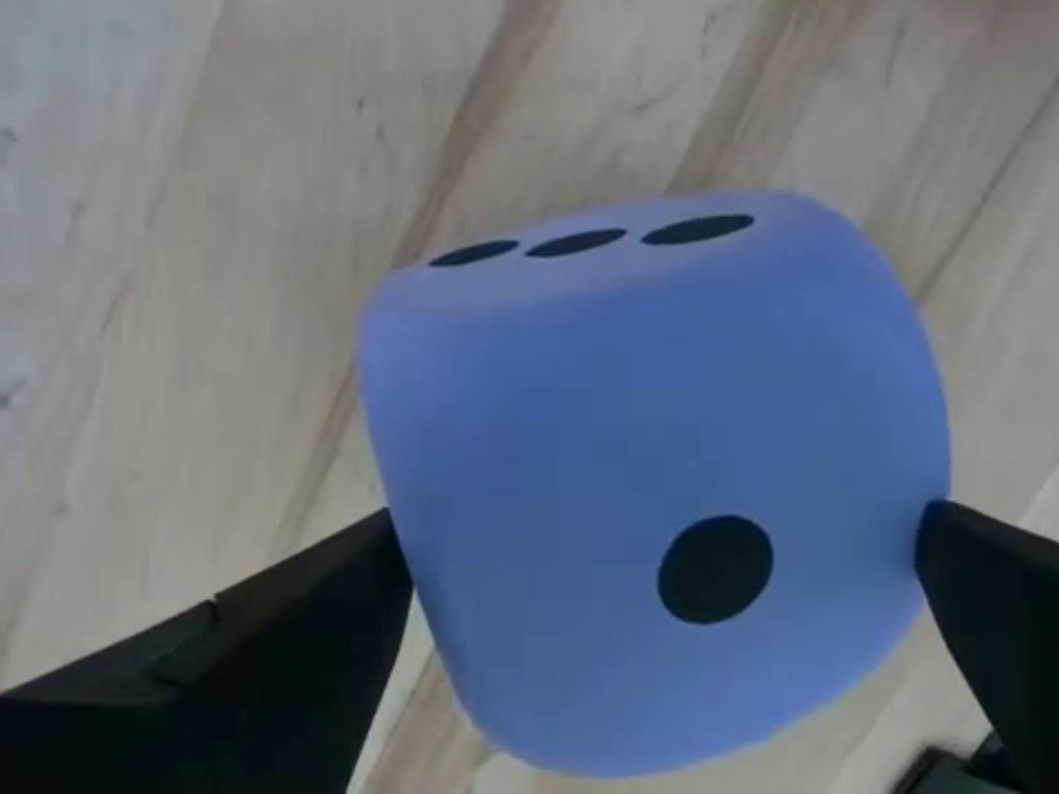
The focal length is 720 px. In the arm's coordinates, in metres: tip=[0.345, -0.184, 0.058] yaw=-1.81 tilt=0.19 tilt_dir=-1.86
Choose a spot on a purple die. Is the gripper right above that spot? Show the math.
Purple die: pixel (649, 475)
Spot straight below the gripper: (665, 528)
Error right in the picture ≈ -0.006 m
Error up in the picture ≈ 0.016 m
Picture right, in the arm's axes = (cos(yaw), sin(yaw)) = (cos(-1.81), sin(-1.81)) = (-0.237, -0.972)
Picture up, in the arm's axes = (-sin(yaw), cos(yaw)) = (0.972, -0.237)
Move = error right × picture right + error up × picture up = -0.006 × (-0.237, -0.972) + 0.016 × (0.972, -0.237) = (0.017, 0.002) m
Target = tip + move = (0.345, -0.184) + (0.017, 0.002) = (0.362, -0.182) m
Length of the move = √(0.017² + 0.002²) = 0.017 m
Lined up (within 0.02 m)? 0.017 < 0.02, so yes
